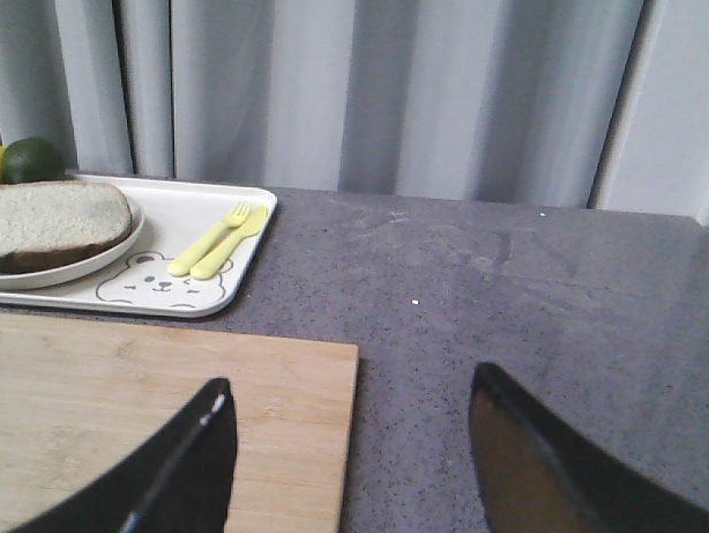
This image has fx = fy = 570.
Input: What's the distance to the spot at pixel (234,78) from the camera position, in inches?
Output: Estimated at 28.4 inches.
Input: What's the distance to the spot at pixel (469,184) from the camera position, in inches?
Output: Estimated at 29.4 inches.
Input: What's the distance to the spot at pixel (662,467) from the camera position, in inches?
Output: Estimated at 14.9 inches.
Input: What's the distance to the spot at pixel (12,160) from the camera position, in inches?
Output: Estimated at 25.0 inches.
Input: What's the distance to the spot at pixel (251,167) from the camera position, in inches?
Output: Estimated at 31.0 inches.
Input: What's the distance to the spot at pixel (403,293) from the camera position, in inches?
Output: Estimated at 21.3 inches.
